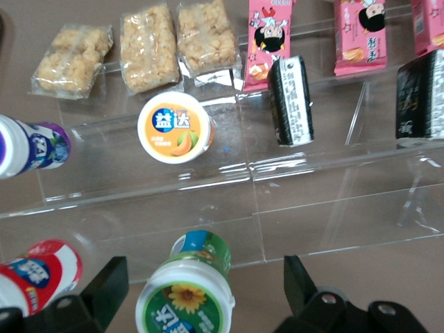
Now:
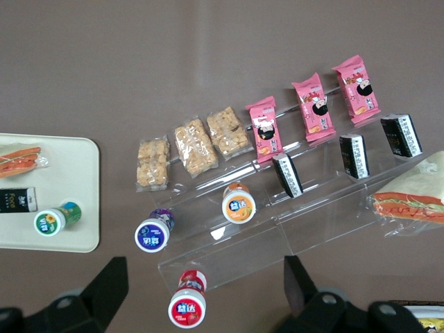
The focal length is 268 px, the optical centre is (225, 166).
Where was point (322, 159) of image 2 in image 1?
[350, 125]
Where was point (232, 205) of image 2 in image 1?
[160, 117]
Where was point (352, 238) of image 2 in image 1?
[367, 265]
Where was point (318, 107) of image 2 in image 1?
[369, 15]
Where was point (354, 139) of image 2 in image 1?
[441, 53]
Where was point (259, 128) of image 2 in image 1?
[259, 29]
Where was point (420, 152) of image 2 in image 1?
out of view
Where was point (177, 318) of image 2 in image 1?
out of view
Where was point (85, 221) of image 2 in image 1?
out of view
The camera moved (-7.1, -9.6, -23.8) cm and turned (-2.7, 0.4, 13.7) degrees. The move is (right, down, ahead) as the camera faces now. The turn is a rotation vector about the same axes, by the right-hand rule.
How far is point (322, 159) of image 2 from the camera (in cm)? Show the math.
In image 1: (350, 125)
Lens distortion: small
Corrected for the turn = (350, 125) rotated by (2.7, -0.4, -13.7) degrees = (334, 84)
Shift in y = 84 - 159 = -75 px
Pixels from centre = 84 - 166 = -82 px
Depth = (focal length · move down - pixels from centre · move ahead) / shift = (268 · (-9.6) - (-82) · (-23.8)) / (-75) = (-2572.8 - 1951.6) / (-75) = -4524.4 / (-75) = 60.3 cm
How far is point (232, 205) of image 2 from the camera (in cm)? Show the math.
In image 1: (160, 117)
Lens distortion: small
Corrected for the turn = (160, 117) rotated by (2.7, -0.4, -13.7) degrees = (146, 121)
Shift in x = 146 - 232 = -86 px
Pixels from centre = 146 - 225 = -79 px
Depth = (focal length · move right - pixels from centre · move ahead) / shift = (268 · (-7.1) - (-79) · (-23.8)) / (-86) = (-1902.8 - 1880.2) / (-86) = -3783 / (-86) = 44.0 cm
